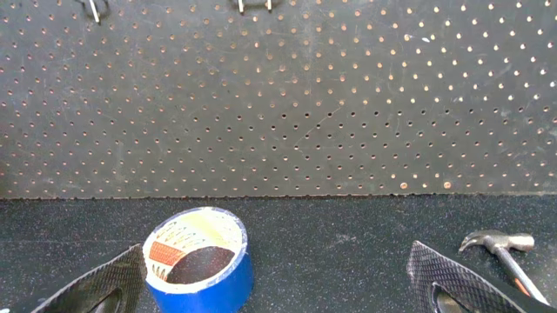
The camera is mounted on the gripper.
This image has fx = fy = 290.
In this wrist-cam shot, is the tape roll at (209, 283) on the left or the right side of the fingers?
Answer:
Left, no doubt.
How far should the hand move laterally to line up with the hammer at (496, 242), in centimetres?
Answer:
Something like 20.3 centimetres right.
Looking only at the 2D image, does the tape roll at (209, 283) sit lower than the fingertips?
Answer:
Yes.
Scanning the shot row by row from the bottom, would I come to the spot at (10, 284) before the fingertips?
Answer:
Yes.
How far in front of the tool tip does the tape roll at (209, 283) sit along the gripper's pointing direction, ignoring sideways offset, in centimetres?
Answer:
Something like 6.5 centimetres.
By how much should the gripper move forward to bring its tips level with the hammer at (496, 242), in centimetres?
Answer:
Still 12.6 centimetres.
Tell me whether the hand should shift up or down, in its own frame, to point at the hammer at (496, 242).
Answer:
The gripper should go down.
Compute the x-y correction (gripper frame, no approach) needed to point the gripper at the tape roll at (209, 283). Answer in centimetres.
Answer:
Shift 5.1 centimetres left and 10.4 centimetres down.
